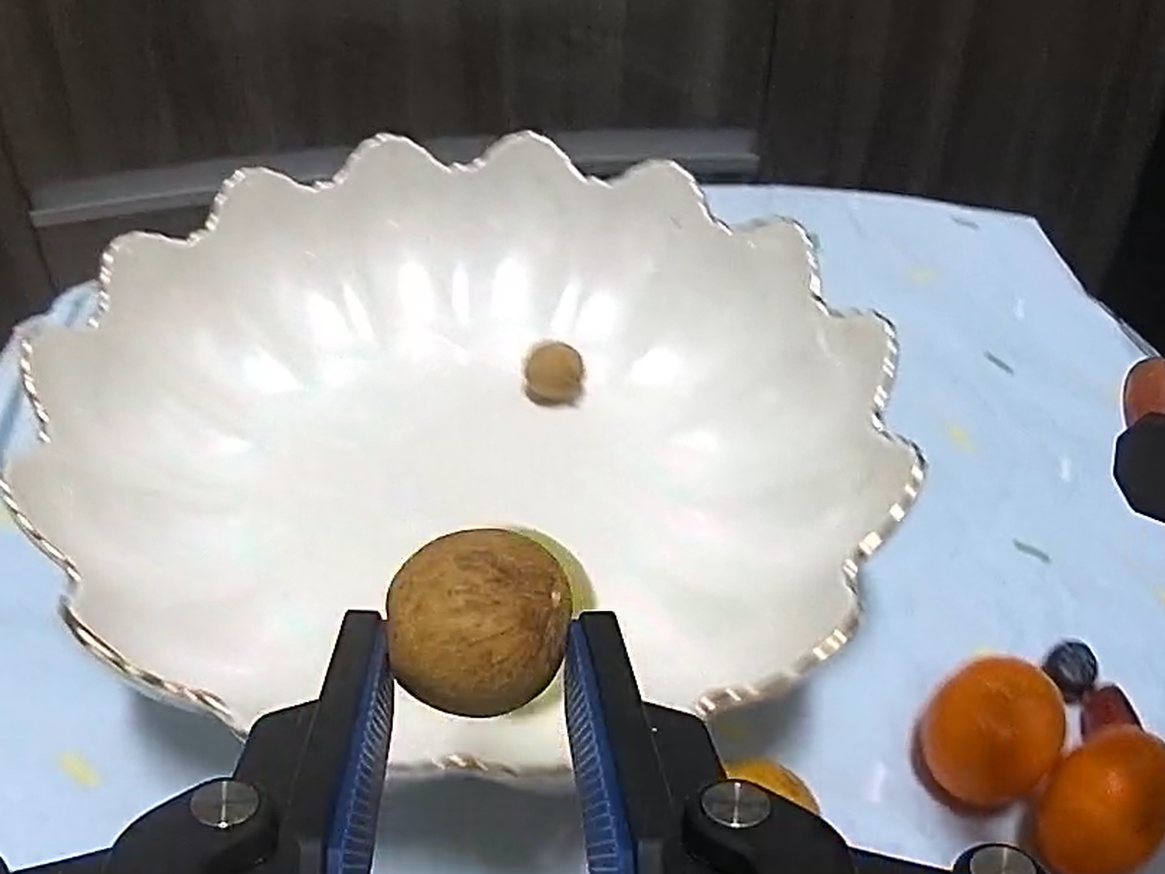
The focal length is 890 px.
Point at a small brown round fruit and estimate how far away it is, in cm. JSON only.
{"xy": [475, 607], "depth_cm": 11.2}
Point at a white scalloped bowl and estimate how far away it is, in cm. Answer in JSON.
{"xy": [290, 392], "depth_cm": 34.3}
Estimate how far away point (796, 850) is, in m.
0.067
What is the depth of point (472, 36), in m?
0.588
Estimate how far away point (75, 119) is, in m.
0.592
